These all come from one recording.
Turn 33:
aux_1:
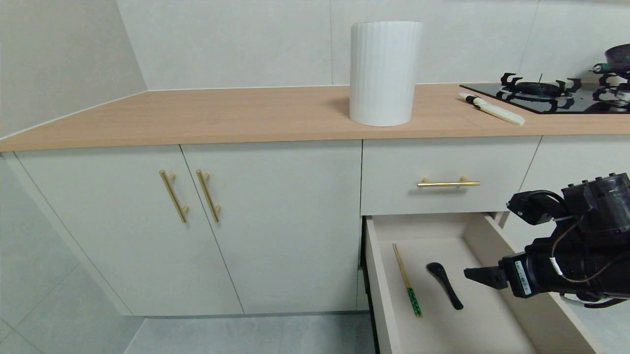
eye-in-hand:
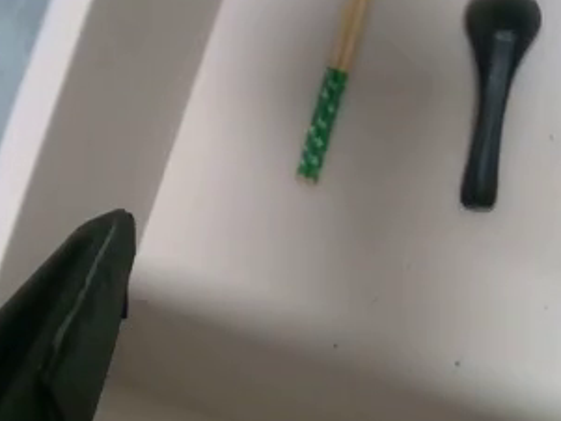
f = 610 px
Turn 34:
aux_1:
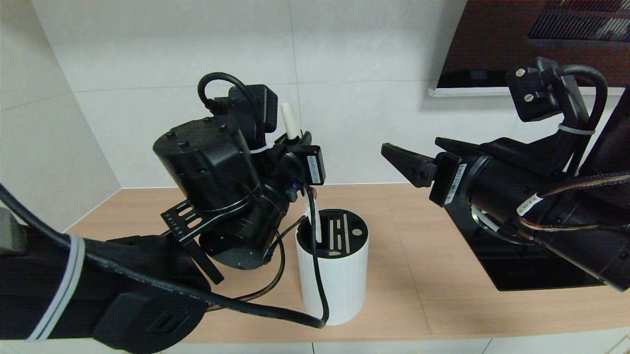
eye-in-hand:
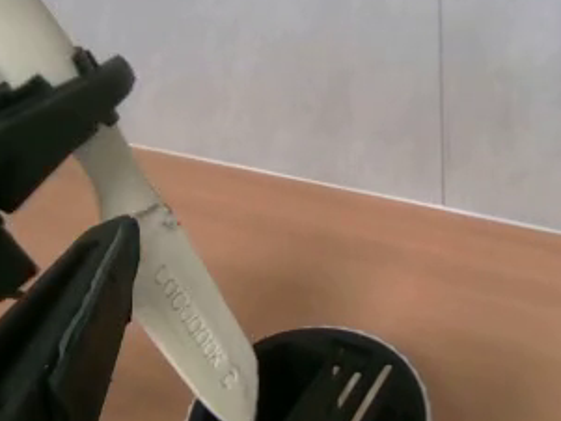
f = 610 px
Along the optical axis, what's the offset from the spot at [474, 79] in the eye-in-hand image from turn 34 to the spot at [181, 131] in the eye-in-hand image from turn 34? 0.375 metres
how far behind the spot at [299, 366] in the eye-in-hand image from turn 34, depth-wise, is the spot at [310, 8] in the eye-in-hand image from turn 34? 0.395 metres
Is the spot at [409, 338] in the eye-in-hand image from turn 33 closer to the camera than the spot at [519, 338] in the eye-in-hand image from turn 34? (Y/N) Y
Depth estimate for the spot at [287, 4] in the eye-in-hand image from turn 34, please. 0.811 metres
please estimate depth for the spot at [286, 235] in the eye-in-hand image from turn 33 0.397 metres
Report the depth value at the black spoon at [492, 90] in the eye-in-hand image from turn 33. 0.377 metres
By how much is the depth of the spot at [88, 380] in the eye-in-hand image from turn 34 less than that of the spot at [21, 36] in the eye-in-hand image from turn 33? 0.804 metres
